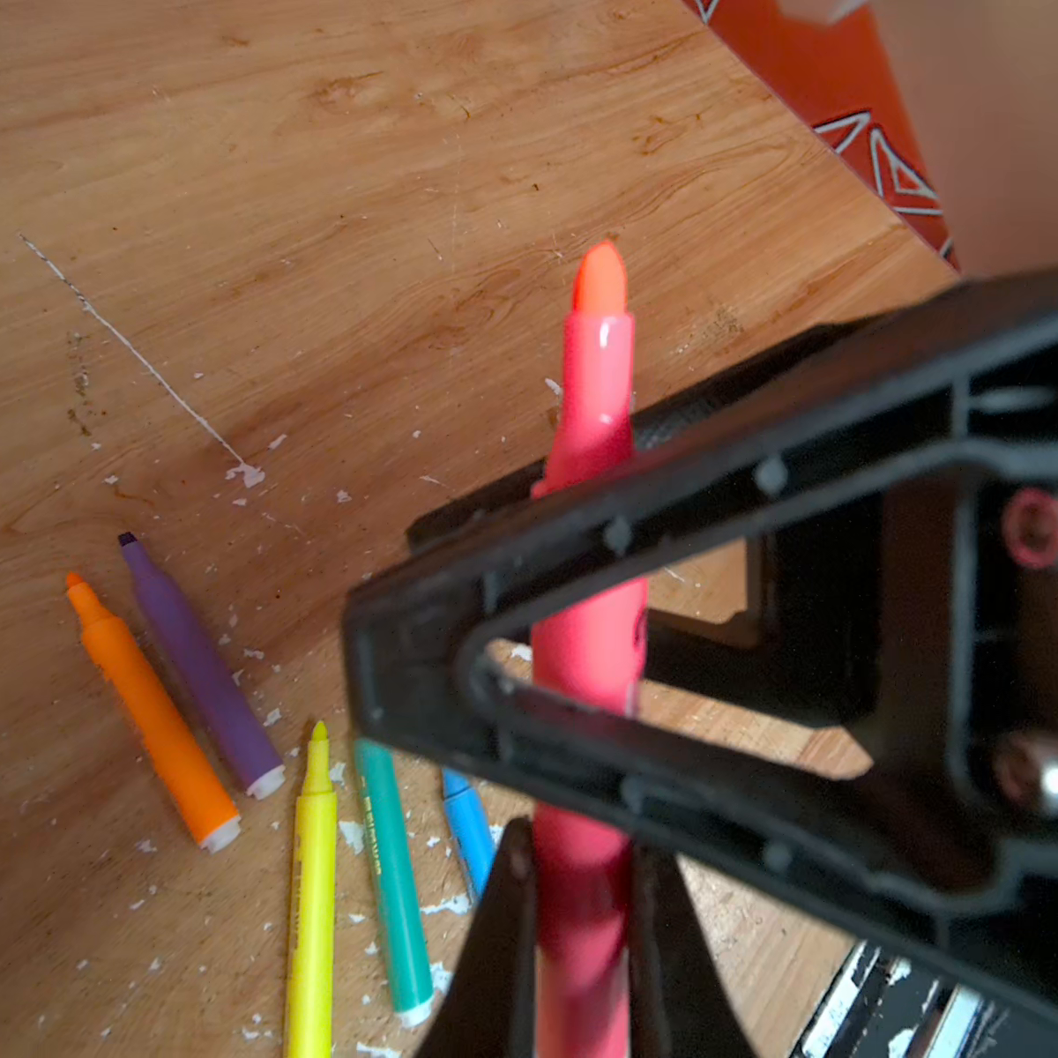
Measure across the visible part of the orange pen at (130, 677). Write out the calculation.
Real size ~ 12.3 cm
Endpoints: (71, 573), (227, 845)
Apparent size = sqrt((227 - 71)**2 + (845 - 573)**2) = 314 px
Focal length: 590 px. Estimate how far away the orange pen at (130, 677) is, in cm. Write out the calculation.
Depth = focal length * real size / apparent size = 590 * 12.3 / 314 = 23.1 cm
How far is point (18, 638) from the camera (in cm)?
24.0
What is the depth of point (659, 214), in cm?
44.1
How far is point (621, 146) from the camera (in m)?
0.461
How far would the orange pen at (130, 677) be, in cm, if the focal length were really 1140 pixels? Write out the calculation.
Depth = focal length * real size / apparent size = 1140 * 12.3 / 314 = 44.7 cm
